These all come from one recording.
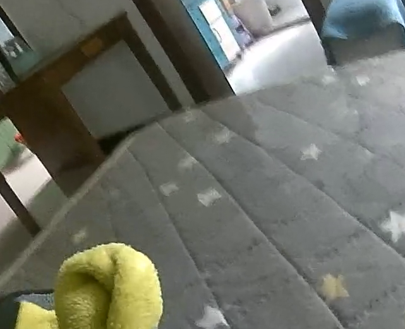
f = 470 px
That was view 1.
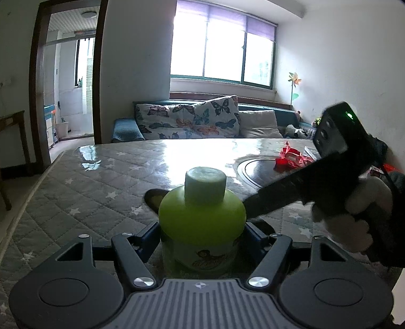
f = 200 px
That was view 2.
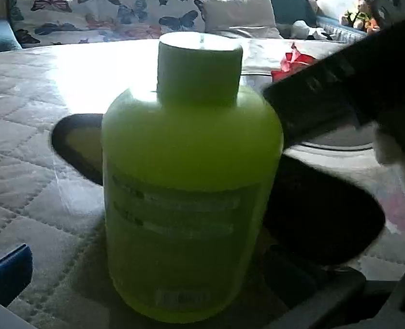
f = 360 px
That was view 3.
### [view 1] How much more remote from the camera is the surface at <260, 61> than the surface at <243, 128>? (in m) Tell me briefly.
Roughly 2.57 metres.

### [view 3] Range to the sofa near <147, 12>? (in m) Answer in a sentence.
It's roughly 1.79 metres from the lens.

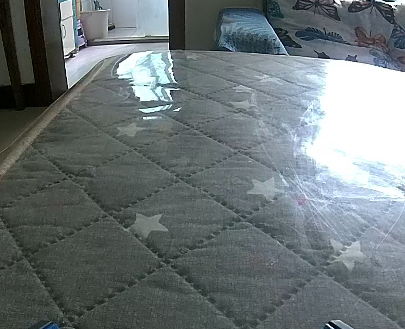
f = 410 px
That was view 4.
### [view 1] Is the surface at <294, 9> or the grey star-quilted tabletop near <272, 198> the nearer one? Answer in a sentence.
The grey star-quilted tabletop near <272, 198> sits closer.

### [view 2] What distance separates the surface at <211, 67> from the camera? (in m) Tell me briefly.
Roughly 2.69 metres.

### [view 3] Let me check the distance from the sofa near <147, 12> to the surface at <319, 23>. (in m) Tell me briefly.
approx 1.49 metres

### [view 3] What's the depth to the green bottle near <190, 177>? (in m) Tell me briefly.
0.11 metres from the camera.

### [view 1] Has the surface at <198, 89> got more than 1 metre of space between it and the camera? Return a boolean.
true

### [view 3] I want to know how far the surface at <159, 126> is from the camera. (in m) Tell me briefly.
Approximately 0.11 metres.

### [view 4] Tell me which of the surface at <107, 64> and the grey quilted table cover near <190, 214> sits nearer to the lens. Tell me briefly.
Should be the grey quilted table cover near <190, 214>.

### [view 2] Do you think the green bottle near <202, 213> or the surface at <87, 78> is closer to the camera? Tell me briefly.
The green bottle near <202, 213>.

